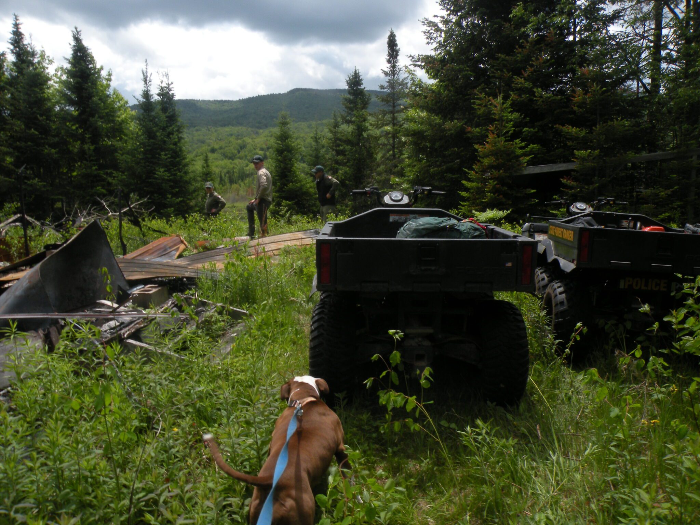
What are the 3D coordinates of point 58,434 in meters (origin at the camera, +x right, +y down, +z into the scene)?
(-1.38, 0.82, 2.16)

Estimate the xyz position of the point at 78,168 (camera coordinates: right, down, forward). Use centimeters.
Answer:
(-1676, -581, 2811)

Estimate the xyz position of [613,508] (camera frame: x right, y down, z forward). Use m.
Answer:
(1.33, 1.23, 2.29)

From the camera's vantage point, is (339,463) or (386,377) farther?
(386,377)

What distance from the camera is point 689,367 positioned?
4.41 m

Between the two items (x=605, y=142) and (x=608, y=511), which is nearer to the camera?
(x=608, y=511)

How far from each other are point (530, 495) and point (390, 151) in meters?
31.0

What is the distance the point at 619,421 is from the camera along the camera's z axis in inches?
92.7

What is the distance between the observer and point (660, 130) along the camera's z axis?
13.3 m

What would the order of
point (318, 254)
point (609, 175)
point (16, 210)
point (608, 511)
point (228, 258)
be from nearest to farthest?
point (608, 511) → point (318, 254) → point (228, 258) → point (609, 175) → point (16, 210)

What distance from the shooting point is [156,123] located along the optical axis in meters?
26.6

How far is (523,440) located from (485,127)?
13567 millimetres

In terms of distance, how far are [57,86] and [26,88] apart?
7.29 m

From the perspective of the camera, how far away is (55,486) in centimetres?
215

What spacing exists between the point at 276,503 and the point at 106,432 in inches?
44.5

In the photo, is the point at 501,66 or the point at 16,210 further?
the point at 16,210

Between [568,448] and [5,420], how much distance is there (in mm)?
3216

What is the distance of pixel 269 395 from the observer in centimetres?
334

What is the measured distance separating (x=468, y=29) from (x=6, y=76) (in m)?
30.6

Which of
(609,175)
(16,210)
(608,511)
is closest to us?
(608,511)

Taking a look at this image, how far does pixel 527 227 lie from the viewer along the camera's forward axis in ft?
21.1

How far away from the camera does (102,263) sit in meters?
5.44

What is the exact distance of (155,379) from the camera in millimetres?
3152
